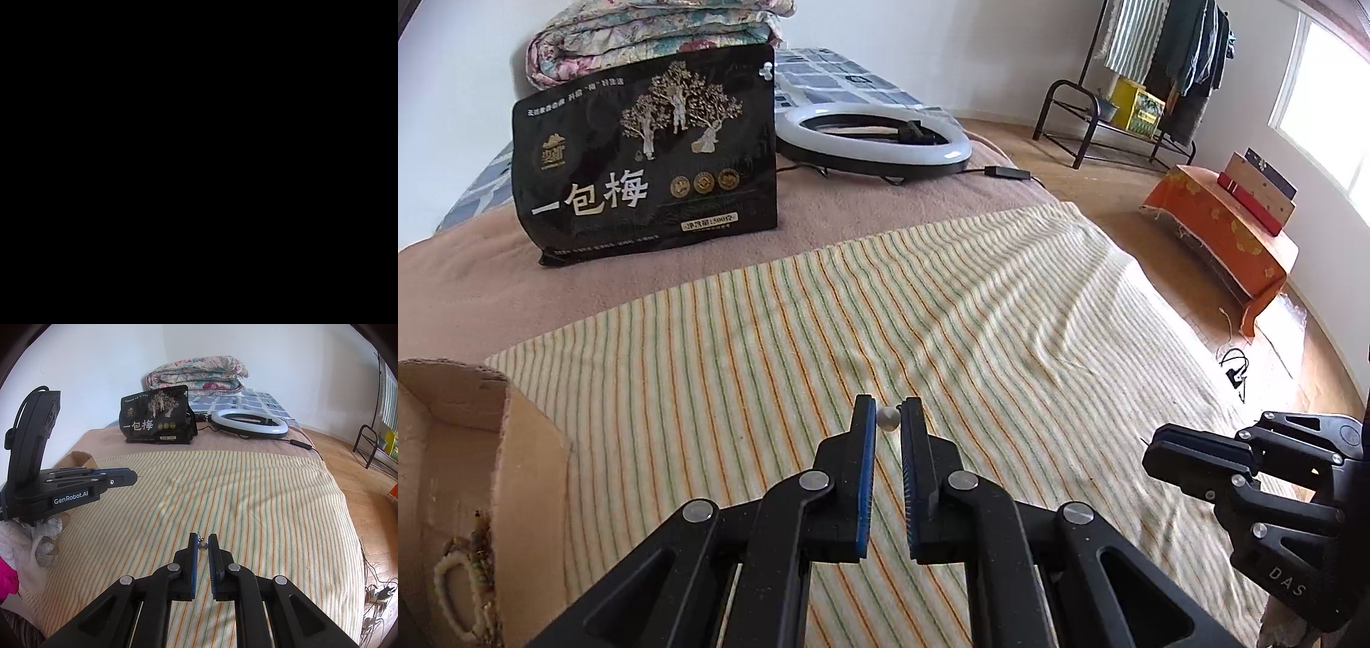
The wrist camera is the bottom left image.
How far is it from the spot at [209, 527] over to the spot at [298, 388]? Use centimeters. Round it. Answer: Around 166 cm, point to point.
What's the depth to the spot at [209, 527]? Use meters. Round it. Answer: The spot at [209, 527] sits about 0.20 m away.
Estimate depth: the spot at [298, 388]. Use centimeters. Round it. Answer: The depth is 98 cm.
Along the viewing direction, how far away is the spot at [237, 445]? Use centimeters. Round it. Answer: Maybe 35 cm.
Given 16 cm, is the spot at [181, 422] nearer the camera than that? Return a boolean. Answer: False
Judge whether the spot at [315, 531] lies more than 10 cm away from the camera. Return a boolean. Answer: True
